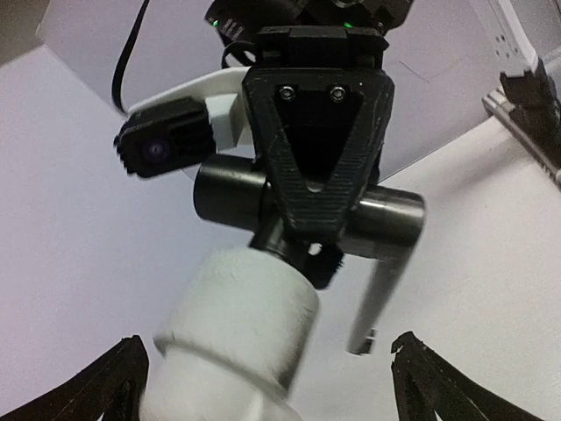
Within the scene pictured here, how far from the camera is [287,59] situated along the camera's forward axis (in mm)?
131

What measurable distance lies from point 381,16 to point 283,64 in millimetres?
145

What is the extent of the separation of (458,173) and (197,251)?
2.078 ft

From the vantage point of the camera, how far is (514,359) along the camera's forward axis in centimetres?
24.9

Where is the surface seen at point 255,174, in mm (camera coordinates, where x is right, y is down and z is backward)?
(-7, -11, -110)

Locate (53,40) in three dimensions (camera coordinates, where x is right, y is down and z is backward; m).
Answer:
(-0.621, -0.463, -0.593)

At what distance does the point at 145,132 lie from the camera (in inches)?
5.64

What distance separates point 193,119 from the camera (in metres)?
0.14

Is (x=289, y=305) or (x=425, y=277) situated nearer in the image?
(x=289, y=305)

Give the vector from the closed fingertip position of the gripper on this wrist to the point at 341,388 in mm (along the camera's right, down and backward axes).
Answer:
(109, 242, -316)

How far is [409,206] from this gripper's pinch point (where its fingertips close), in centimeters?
7.0

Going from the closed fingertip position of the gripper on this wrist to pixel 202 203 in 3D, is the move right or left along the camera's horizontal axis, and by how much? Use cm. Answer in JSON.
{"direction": "left", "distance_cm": 2.8}

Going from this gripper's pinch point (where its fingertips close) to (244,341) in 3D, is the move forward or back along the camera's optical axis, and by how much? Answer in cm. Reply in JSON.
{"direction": "back", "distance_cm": 3.7}

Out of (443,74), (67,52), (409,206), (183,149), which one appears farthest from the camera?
(67,52)

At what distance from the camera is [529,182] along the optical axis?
375 mm

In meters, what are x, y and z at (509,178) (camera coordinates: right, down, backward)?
(0.418, -0.047, -0.412)

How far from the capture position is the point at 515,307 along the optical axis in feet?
0.95

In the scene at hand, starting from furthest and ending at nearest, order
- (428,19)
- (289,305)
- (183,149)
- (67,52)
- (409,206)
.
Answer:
(67,52), (428,19), (183,149), (409,206), (289,305)

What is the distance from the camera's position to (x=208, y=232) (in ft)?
2.61

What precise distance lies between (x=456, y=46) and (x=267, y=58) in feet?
1.92

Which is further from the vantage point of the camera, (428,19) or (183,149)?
(428,19)

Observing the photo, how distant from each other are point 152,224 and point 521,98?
2.601 feet

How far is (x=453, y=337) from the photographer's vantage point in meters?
0.34

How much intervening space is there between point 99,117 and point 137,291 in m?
0.46

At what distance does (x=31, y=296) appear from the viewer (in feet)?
1.30

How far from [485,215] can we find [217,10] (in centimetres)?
48.8

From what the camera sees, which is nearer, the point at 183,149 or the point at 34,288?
the point at 183,149
